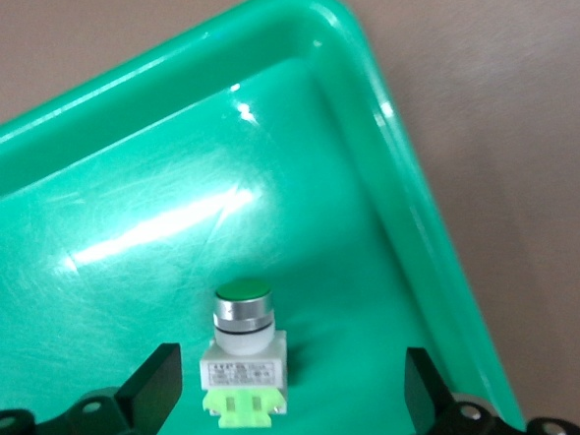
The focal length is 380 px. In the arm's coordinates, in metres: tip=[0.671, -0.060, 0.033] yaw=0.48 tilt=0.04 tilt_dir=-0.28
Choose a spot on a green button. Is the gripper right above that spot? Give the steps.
Green button: pixel (241, 289)
Spot straight below the gripper: (296, 335)
Offset right in the picture ~ -0.025 m
Offset up in the picture ~ 0.030 m
Picture right, in the arm's axes = (cos(yaw), sin(yaw)) = (cos(0.48), sin(0.48)) = (0.887, 0.462)
Picture up, in the arm's axes = (-sin(yaw), cos(yaw)) = (-0.462, 0.887)
Move = offset right * picture right + offset up * picture up = -0.025 * (0.887, 0.462) + 0.030 * (-0.462, 0.887) = (-0.036, 0.015) m
New position = tip + move = (0.671, -0.060) + (-0.036, 0.015) = (0.635, -0.045) m
Distance to move = sqrt((-0.036)**2 + 0.015**2) = 0.039 m
Lined up (within 0.02 m)? 0.039 >= 0.02, so no
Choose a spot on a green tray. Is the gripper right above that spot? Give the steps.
Green tray: pixel (243, 151)
Spot straight below the gripper: (296, 335)
Offset right in the picture ~ -0.022 m
Offset up in the picture ~ 0.096 m
Picture right, in the arm's axes = (cos(yaw), sin(yaw)) = (cos(0.48), sin(0.48)) = (0.887, 0.462)
Picture up, in the arm's axes = (-sin(yaw), cos(yaw)) = (-0.462, 0.887)
Move = offset right * picture right + offset up * picture up = -0.022 * (0.887, 0.462) + 0.096 * (-0.462, 0.887) = (-0.064, 0.075) m
New position = tip + move = (0.671, -0.060) + (-0.064, 0.075) = (0.607, 0.015) m
Distance to move = sqrt((-0.064)**2 + 0.075**2) = 0.099 m
Lined up (within 0.02 m)? 0.099 >= 0.02, so no
